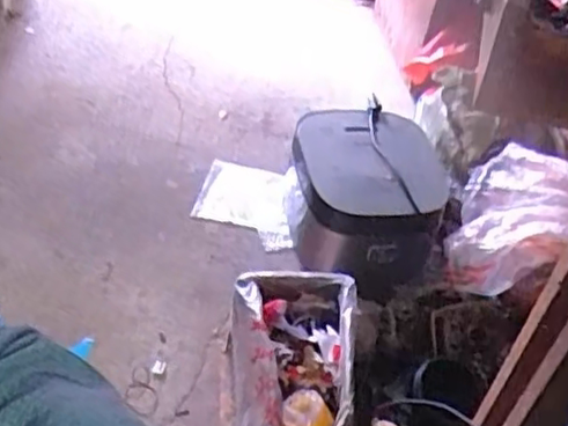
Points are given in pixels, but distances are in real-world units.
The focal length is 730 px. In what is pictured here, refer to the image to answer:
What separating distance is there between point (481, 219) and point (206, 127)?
0.68 metres

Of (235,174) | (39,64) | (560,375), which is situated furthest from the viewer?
(39,64)

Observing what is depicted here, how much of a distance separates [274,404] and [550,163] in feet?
2.04

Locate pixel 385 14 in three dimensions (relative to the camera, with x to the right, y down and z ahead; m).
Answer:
(0.263, -0.512, 1.889)

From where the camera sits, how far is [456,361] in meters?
1.18

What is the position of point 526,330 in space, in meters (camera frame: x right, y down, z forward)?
(0.311, 0.150, 0.933)

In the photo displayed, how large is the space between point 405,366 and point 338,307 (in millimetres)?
169

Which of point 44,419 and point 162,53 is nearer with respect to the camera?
point 44,419

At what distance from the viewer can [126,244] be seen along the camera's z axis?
1.39 m

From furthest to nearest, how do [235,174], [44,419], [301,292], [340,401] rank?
1. [235,174]
2. [301,292]
3. [340,401]
4. [44,419]

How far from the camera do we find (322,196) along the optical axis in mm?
1211

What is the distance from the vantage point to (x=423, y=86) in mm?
1736

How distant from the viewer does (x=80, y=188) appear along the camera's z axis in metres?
1.46

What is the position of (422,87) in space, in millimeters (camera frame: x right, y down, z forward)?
(330, -298, 1739)

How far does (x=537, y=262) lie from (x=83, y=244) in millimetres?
801

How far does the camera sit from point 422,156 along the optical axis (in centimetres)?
134.1

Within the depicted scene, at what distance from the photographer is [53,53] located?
1.70m

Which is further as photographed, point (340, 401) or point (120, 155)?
point (120, 155)

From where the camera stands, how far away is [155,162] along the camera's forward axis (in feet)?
4.94

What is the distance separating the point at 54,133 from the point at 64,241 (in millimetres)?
291

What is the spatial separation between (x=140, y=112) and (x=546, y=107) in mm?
977

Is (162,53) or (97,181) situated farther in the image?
(162,53)

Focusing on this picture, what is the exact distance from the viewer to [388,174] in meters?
1.24
